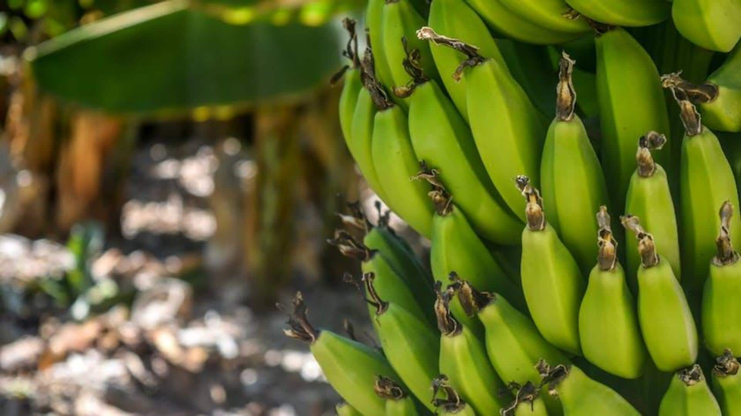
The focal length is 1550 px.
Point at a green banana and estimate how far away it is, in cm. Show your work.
Position in the image: (572, 174)
Endpoints: (561, 56), (585, 274)
Size in pixels = √((585 − 561)² + (274 − 56)²) = 219 px
Physical size ≈ 13.5 cm
Depth = focal length × physical size ÷ size in pixels = 1550 × 13.5 ÷ 219 = 95.5 cm
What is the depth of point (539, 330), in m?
0.984
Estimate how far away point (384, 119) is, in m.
1.033
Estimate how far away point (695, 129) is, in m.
0.926
